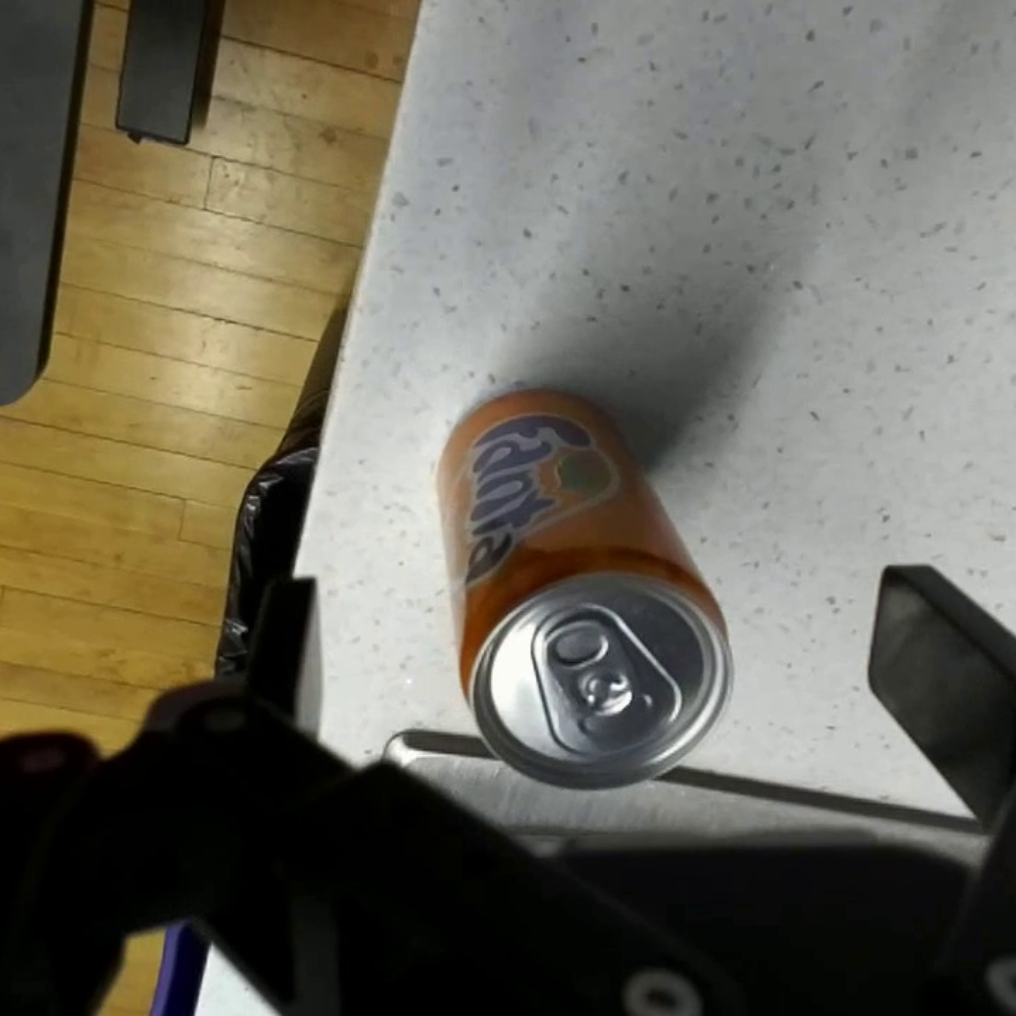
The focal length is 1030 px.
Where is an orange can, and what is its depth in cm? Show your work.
Pixel: (593, 632)
Edge pixels: (453, 602), (697, 572)
Apparent size = sqrt((697 - 453)^2 + (602 - 572)^2) = 246 px
Actual size: about 5.5 cm
Depth = focal length * actual size / apparent size = 1030 * 5.5 / 246 = 23.0 cm
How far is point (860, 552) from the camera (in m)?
0.31
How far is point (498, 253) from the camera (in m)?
0.27
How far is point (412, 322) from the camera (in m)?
0.28
